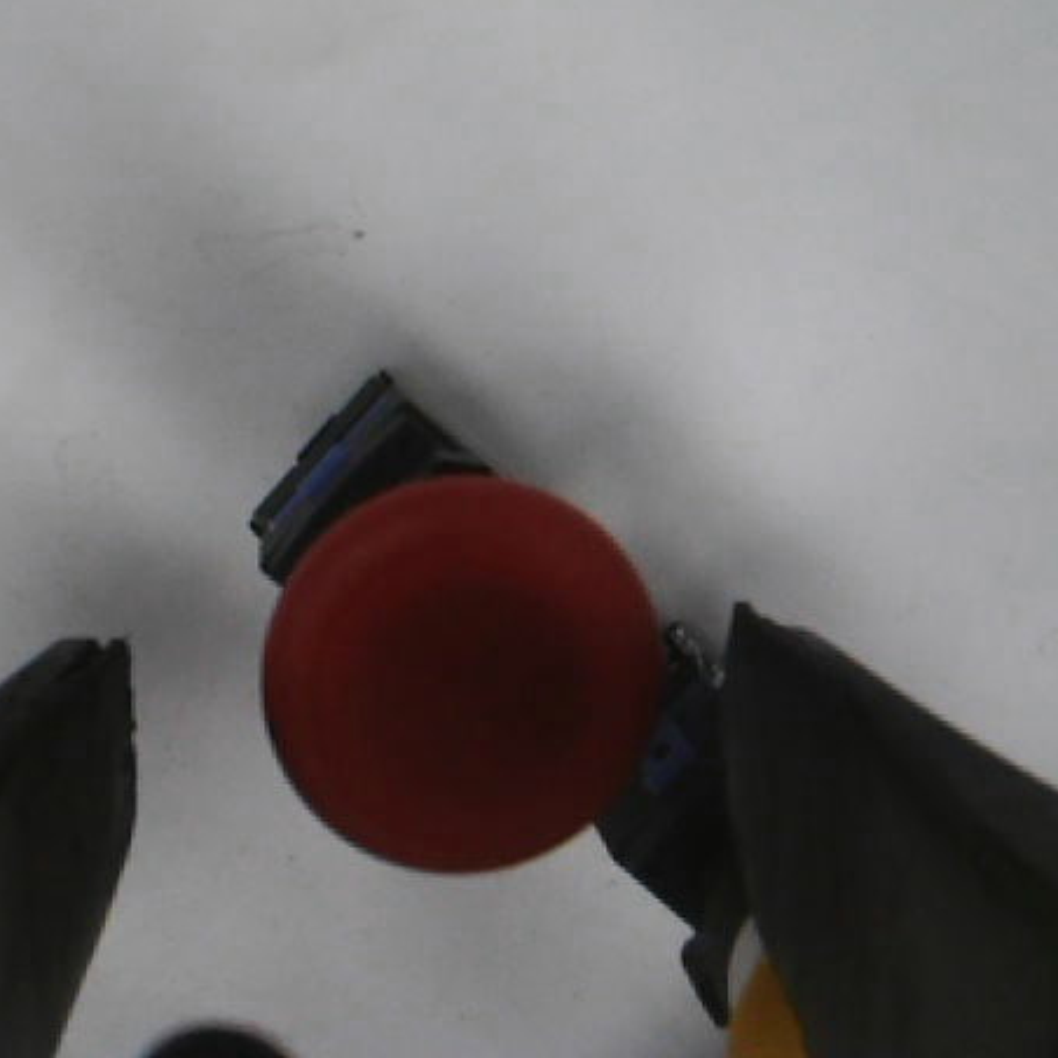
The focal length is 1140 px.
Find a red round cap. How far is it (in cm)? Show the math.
Position in the image: (462, 661)
Opposite edges: (265, 672), (661, 672)
Apparent size = 661 - 265 = 396 px
Actual size ~ 3.8 cm
Distance from the camera = focal length * actual size / apparent size = 1140 * 3.8 / 396 = 10.9 cm
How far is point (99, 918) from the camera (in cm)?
10.4
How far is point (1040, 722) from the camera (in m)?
0.200
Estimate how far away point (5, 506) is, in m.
0.175
